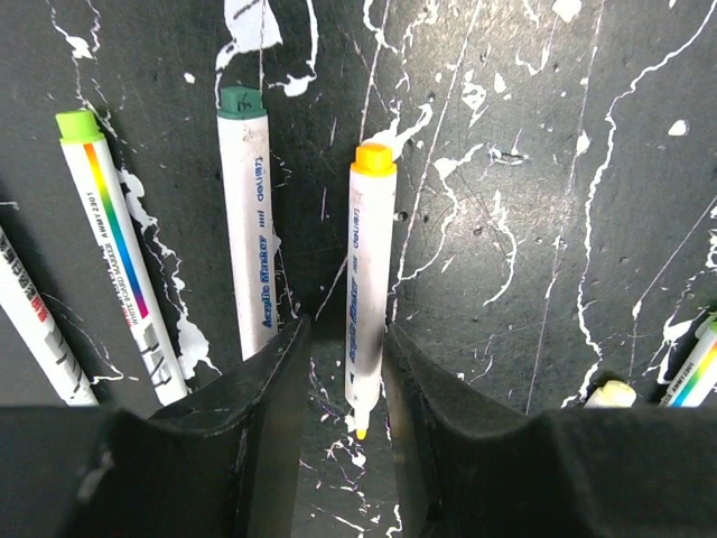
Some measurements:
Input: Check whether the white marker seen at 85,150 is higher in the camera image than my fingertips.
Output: Yep.
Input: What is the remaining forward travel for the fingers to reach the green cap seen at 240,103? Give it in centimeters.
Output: Roughly 2.1 cm.
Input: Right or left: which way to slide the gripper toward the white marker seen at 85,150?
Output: Left.
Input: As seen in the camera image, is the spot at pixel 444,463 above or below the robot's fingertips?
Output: Below.
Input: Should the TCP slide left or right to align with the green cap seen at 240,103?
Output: Left.
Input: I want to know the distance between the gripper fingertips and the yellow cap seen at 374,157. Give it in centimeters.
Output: Roughly 6.0 cm.
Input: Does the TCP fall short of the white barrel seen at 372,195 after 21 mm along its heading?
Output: Nope.
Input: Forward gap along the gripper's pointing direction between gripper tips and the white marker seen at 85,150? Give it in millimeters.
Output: Roughly 16 mm.
